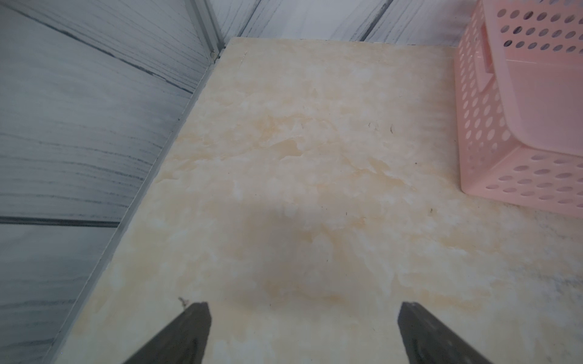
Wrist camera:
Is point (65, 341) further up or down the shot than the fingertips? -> In the shot, point (65, 341) appears further down.
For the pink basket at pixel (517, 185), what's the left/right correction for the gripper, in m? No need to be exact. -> From here, 0.19 m to the right.
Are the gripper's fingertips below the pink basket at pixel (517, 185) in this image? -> Yes.
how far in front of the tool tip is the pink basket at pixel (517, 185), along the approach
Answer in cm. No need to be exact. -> Looks like 10 cm.
